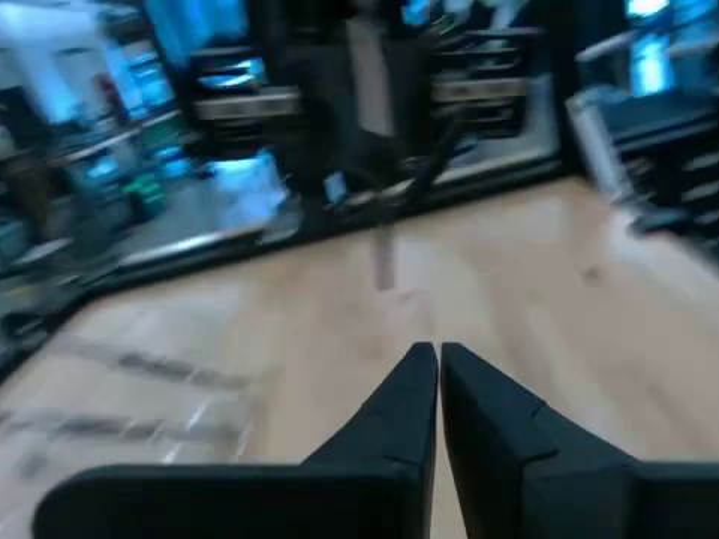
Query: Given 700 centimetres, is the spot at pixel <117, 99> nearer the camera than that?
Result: Yep.
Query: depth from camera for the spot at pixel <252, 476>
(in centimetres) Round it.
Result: Approx. 3 centimetres.
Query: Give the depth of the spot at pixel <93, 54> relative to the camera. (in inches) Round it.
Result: Approx. 177 inches.
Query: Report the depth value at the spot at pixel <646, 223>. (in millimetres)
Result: Approx. 484 millimetres.
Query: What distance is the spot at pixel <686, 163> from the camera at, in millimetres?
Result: Approx. 648 millimetres.
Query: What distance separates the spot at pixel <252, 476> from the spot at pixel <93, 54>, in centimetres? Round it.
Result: Approx. 543 centimetres.
